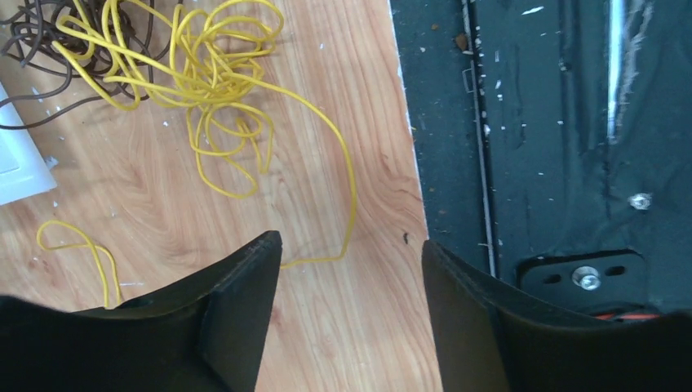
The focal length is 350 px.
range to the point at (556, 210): 7.9 in
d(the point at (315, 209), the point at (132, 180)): 4.6 in
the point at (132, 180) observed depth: 8.7 in
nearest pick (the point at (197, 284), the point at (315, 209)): The point at (197, 284)
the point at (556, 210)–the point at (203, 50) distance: 8.5 in
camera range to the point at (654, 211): 7.6 in
